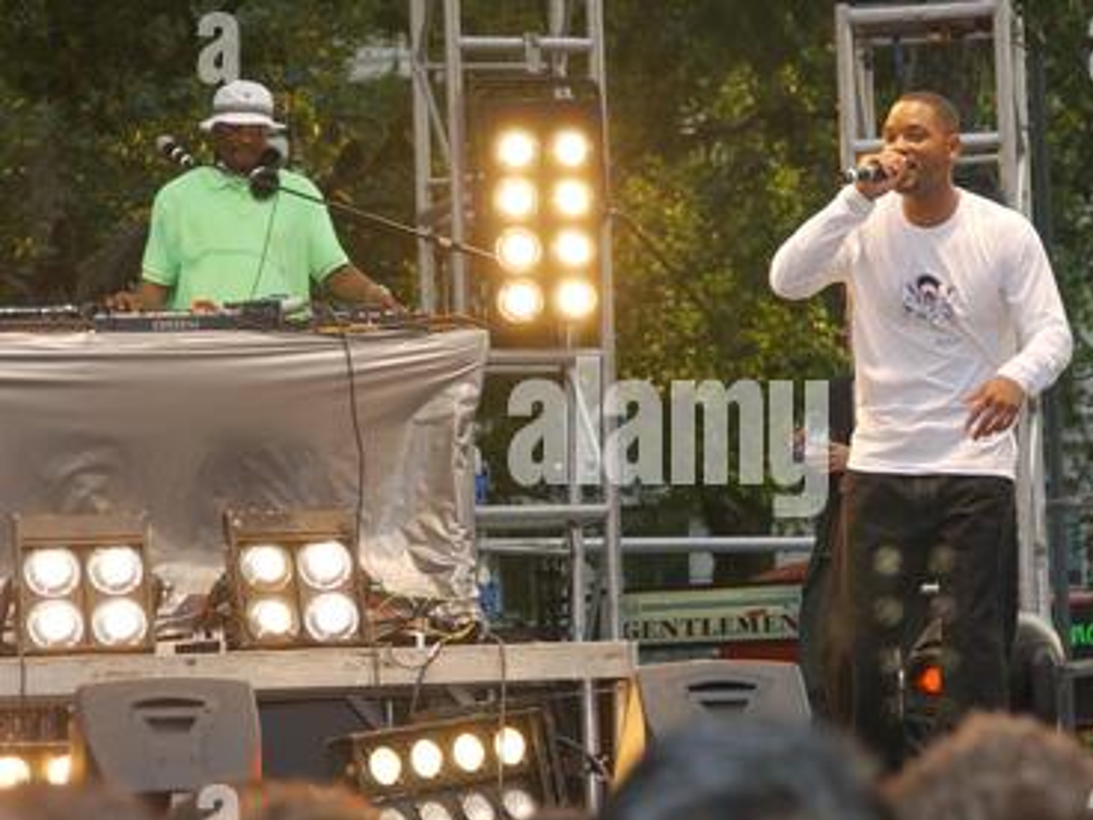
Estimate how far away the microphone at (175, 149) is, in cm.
1543.4
